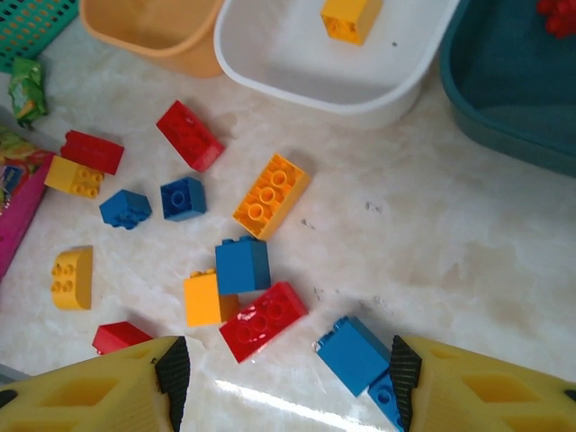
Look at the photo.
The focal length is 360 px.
From the lens, the blue brick near (353, 353) is about 232 mm away.
Looking through the camera, the point at (221, 164) is about 326 mm away.
As the crow flies, the point at (221, 164) to the red brick near (264, 319) is 146 mm.
